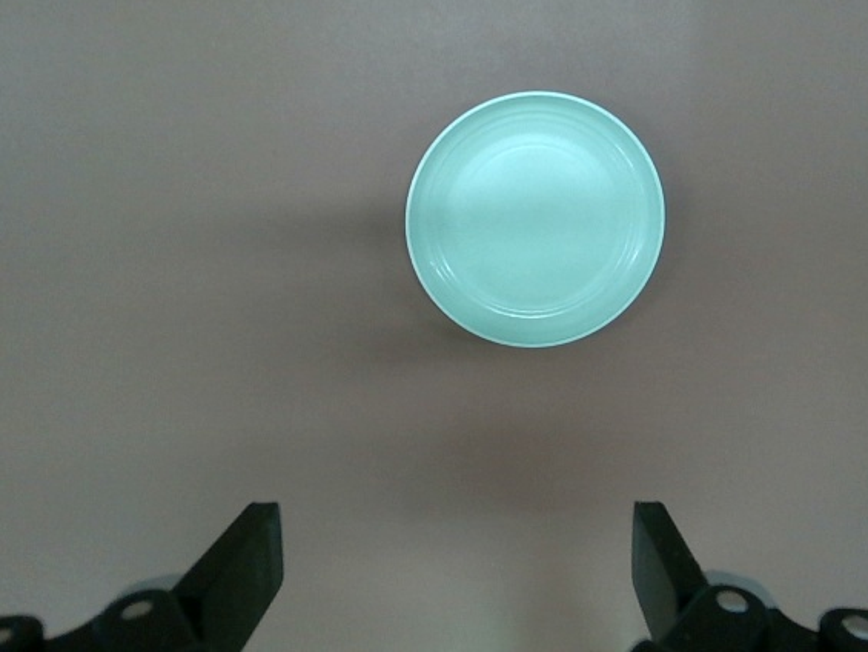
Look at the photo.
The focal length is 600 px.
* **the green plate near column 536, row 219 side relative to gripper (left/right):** right
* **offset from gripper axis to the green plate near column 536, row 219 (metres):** 0.04 right; 0.09 up
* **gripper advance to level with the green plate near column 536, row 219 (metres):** 0.32
